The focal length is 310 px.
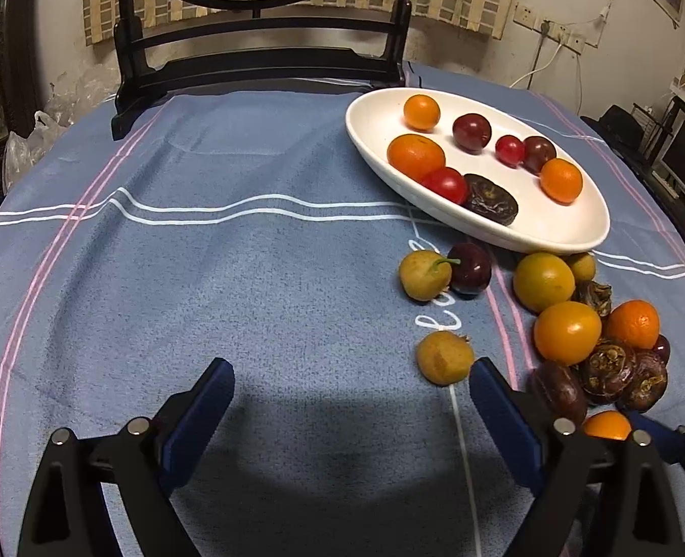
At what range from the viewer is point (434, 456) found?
11.5 centimetres

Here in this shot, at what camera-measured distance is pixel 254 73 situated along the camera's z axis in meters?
0.309

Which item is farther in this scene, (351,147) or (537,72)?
(537,72)

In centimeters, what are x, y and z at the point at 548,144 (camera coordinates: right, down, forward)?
(20.9, -13.7, 24.4)

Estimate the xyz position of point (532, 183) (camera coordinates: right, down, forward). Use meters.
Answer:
(0.187, -0.095, 0.255)

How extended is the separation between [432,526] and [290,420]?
0.078 meters

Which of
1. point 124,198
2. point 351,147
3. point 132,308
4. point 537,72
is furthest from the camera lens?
point 537,72

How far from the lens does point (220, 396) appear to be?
0.323ft

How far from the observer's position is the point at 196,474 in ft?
0.330

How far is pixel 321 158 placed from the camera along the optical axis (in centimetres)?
23.8

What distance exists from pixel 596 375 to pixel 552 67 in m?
1.250

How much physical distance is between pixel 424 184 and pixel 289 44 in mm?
949

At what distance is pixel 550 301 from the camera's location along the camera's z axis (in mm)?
149

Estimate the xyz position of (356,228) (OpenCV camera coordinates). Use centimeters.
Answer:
(0.9, -3.2, 19.4)

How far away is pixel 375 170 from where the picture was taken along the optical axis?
0.197m

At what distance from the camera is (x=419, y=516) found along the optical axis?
0.098 m

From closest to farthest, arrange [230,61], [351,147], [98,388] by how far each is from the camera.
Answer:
[98,388] < [351,147] < [230,61]

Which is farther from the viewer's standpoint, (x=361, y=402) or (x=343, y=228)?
(x=343, y=228)

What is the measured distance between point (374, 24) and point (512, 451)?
403 mm

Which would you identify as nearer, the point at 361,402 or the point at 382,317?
the point at 361,402

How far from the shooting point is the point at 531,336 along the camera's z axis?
155 millimetres

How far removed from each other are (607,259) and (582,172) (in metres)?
0.102

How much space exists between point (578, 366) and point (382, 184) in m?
0.182
